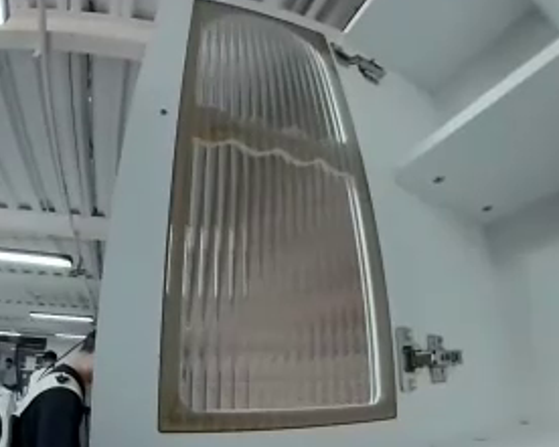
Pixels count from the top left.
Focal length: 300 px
the point at column 237, row 168 z-depth: 29.0 cm.
the point at column 312, row 39 z-depth: 48.8 cm.
the point at column 51, row 57 z-depth: 129.8 cm.
the point at column 351, row 443 z-depth: 20.8 cm.
the point at column 323, row 441 z-depth: 19.9 cm.
the point at column 266, row 154 z-depth: 31.6 cm.
camera range to the point at column 298, row 322: 24.6 cm.
